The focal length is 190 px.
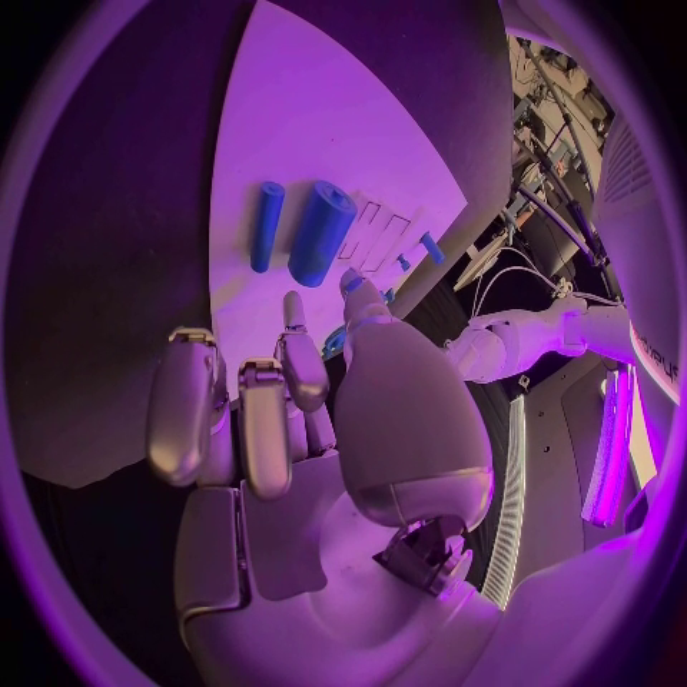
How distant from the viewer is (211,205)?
8.2cm

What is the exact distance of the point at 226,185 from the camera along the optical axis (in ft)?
0.261

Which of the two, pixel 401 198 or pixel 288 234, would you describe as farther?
pixel 401 198

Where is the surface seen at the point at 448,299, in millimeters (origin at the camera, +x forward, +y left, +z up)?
(2195, -1415, 429)

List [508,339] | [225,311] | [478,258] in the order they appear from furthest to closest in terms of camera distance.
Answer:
[478,258] > [508,339] > [225,311]

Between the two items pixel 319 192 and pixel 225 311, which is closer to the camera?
pixel 319 192

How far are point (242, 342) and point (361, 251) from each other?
0.155 metres

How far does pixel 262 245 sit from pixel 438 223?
294mm

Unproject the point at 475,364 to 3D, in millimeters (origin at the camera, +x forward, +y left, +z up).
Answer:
(303, -257, -34)

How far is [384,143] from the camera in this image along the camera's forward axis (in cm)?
11.3

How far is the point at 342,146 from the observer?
101mm

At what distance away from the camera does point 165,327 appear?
11.7cm

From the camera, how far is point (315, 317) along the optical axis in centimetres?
27.6

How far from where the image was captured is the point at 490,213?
16.46 inches

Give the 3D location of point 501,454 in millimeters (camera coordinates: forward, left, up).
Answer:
(1701, -2021, -1115)

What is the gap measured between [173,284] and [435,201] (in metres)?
0.297

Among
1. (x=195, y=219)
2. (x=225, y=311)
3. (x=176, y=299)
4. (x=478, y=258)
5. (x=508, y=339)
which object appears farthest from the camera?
(x=478, y=258)

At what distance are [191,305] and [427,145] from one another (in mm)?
234

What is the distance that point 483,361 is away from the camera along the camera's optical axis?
0.296 metres

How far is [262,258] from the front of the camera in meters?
0.117

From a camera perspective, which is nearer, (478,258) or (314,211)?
(314,211)

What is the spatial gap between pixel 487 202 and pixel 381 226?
405mm

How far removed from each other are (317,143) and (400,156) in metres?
0.082
